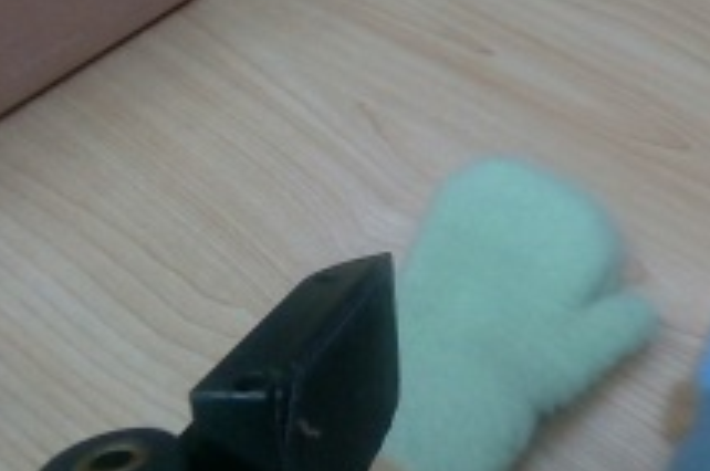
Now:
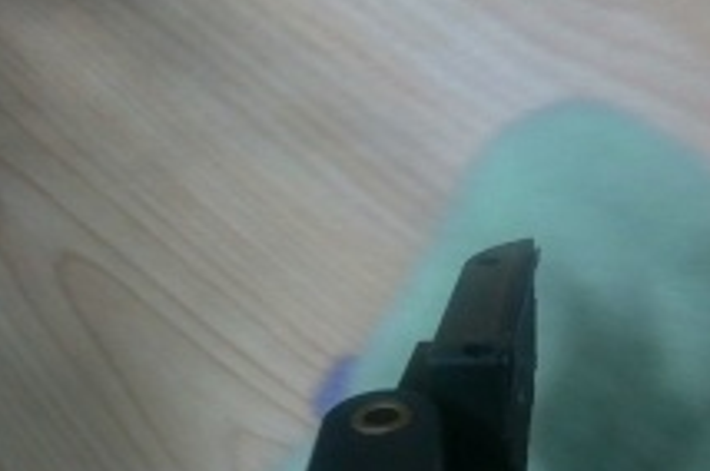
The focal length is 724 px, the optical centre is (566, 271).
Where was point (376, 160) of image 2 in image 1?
[20, 443]
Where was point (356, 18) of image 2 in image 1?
[27, 324]
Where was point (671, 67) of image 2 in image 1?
hidden
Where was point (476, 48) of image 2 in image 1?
[116, 344]
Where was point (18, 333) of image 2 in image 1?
out of view
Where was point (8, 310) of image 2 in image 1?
out of view
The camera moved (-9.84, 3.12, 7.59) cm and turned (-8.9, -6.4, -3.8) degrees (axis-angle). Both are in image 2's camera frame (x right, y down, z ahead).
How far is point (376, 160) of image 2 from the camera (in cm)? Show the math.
In image 1: (20, 443)
Lens distortion: small
With the camera's turn undone = (20, 443) rotated by (8.9, 6.4, 3.8) degrees = (141, 289)
Parallax in x = 141 − 376 = -235 px
Pixels from centre = 141 − 566 = -425 px
Depth = (focal length × move right − pixels from centre × move ahead) / parallax = (724 × (-9.84) − (-425) × 7.59) / (-235) = (-7124.16 − (-3225.75)) / (-235) = -3898.41 / (-235) = 16.6 cm
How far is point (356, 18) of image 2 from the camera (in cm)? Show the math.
In image 1: (27, 324)
Lens distortion: small
With the camera's turn undone = (27, 324) rotated by (8.9, 6.4, 3.8) degrees = (143, 181)
Parallax in x = 143 − 356 = -213 px
Pixels from centre = 143 − 566 = -423 px
Depth = (focal length × move right − pixels from centre × move ahead) / parallax = (724 × (-9.84) − (-423) × 7.59) / (-213) = (-7124.16 − (-3210.57)) / (-213) = -3913.59 / (-213) = 18.4 cm
